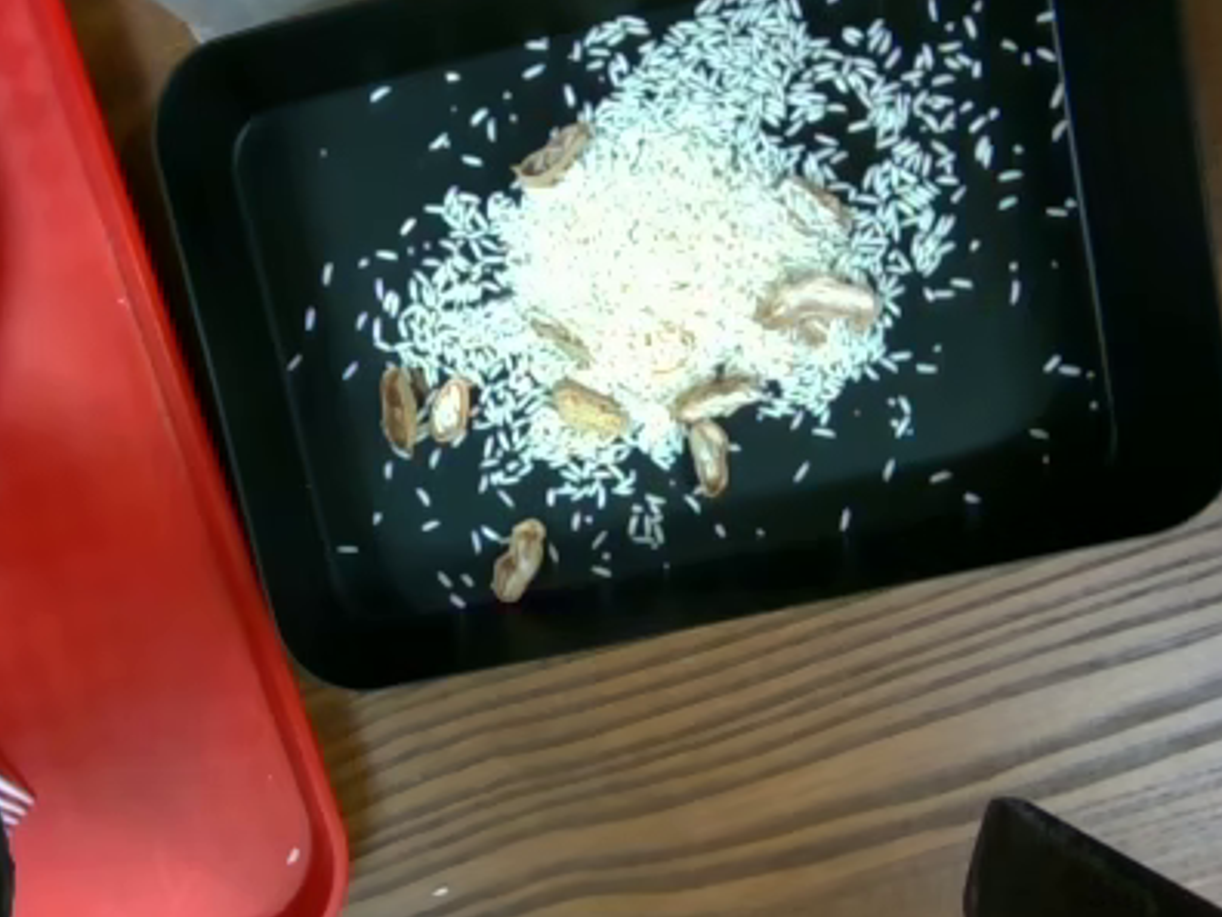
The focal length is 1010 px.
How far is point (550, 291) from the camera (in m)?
0.31
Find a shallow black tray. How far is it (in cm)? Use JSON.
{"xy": [300, 171], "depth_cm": 30.9}
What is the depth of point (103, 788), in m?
0.34
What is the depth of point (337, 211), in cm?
31.0
